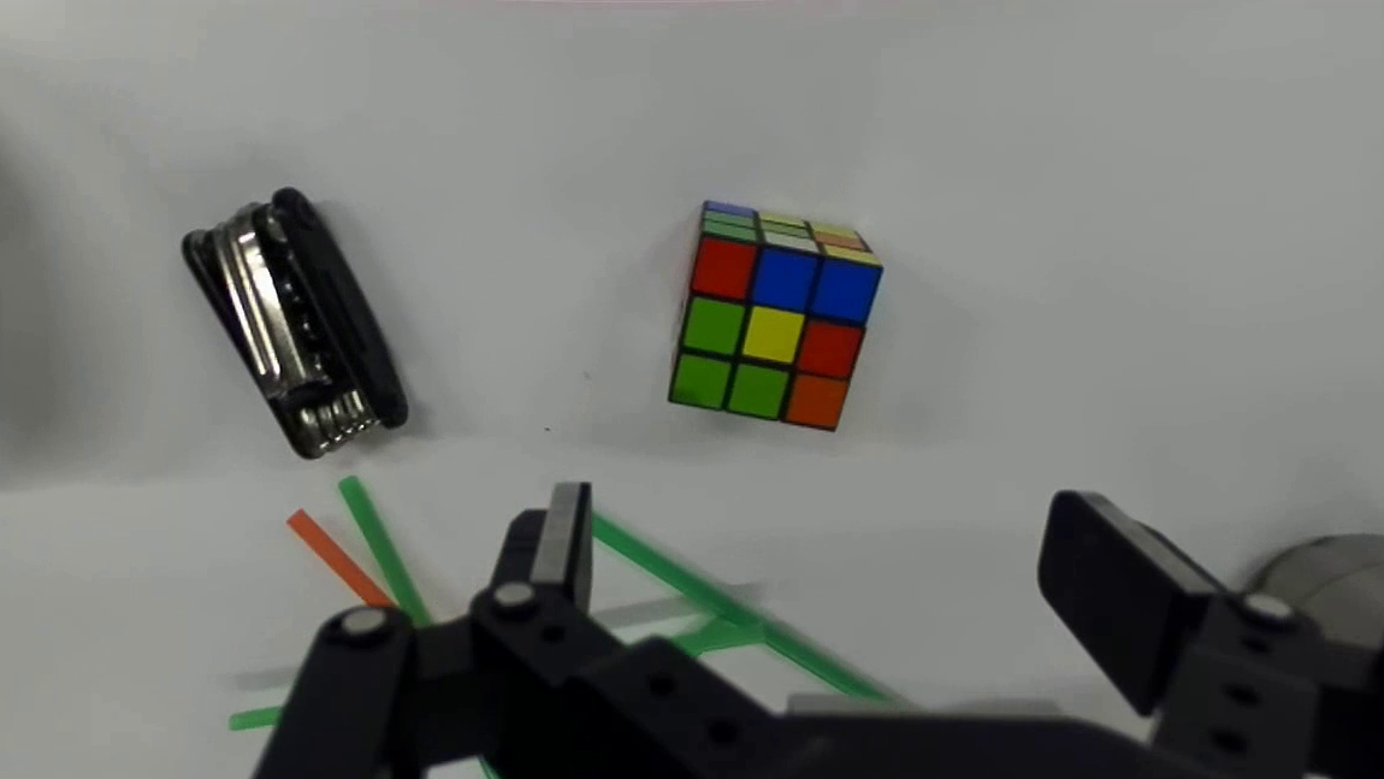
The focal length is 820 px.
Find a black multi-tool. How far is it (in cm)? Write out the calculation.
Position in the image: (296, 318)
Edge pixels: (238, 211), (358, 434)
Size in pixels = √((358 − 238)² + (434 − 211)²) = 253 px
Physical size ≈ 8.5 cm
Distance = focal length × physical size / size in pixels = 820 × 8.5 / 253 = 27.5 cm
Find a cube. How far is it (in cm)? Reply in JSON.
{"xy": [775, 324], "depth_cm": 24.2}
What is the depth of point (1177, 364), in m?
0.291
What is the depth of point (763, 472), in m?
0.321
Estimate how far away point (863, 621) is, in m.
0.346
